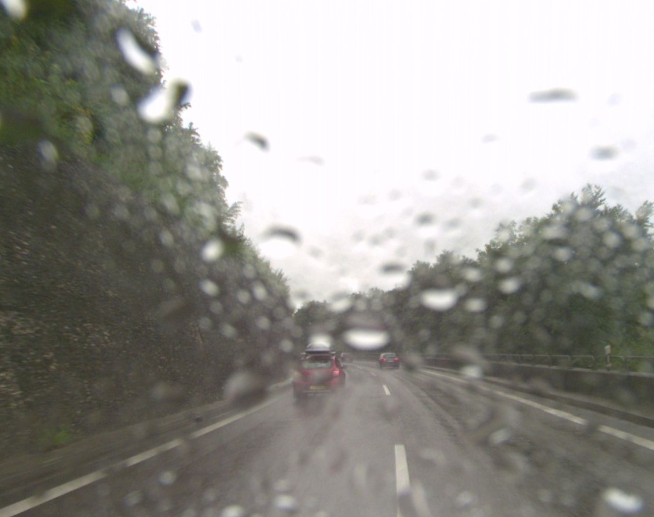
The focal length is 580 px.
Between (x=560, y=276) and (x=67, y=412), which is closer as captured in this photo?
(x=67, y=412)

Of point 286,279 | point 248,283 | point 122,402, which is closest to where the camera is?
point 122,402

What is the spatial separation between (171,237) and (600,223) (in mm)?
29446

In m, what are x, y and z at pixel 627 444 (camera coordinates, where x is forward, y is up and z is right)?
(8.56, -2.87, 4.73)

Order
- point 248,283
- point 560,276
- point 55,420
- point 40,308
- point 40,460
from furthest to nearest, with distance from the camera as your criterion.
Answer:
point 560,276 > point 248,283 > point 40,308 > point 55,420 > point 40,460

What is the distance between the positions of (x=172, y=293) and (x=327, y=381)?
5484 millimetres

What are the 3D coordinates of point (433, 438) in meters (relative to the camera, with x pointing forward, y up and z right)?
(9.72, -3.10, 1.86)

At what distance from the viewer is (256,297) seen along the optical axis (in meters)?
32.1

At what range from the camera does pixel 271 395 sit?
18.3m

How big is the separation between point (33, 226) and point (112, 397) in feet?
11.6

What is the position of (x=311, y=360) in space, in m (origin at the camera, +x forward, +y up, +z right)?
(18.84, -3.33, -0.48)

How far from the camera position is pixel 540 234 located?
44.5m

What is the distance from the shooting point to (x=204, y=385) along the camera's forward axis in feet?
56.9

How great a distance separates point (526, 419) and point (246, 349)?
1455 cm

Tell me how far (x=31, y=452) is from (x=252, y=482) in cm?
408

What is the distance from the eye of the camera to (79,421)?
10.3 metres

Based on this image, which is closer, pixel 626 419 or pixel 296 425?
pixel 626 419

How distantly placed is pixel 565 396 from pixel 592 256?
25.3 metres

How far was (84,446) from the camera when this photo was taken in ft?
30.6

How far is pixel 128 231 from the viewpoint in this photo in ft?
52.9

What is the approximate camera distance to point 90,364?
37.2 ft

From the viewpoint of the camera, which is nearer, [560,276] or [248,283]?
[248,283]

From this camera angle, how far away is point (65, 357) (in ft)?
34.9
